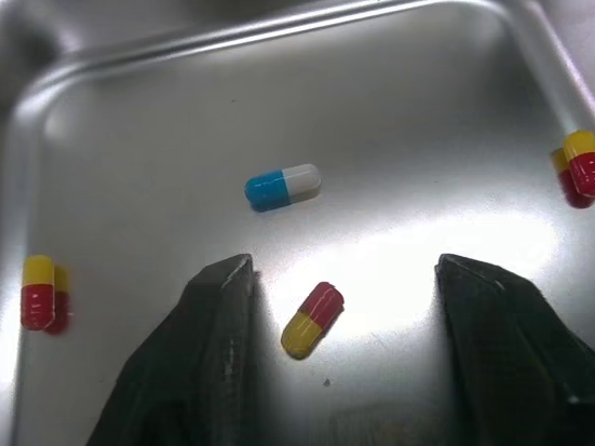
[request] If you measured straight from the blue-white capsule @ 283,188 to the surface at 24,400 with a ruler, what would you get? Don't use digits.
[reply] three inches
[request] Does the camera see the surface at 532,349 from a shorter distance than the surface at 481,164?
[reply] yes
[request] Quick one: depth of the red-yellow capsule @ 312,321? Don't use digits.
[reply] four inches
[request] camera to the blue-white capsule @ 283,188 distance pls
Don't use digits.
[reply] four inches
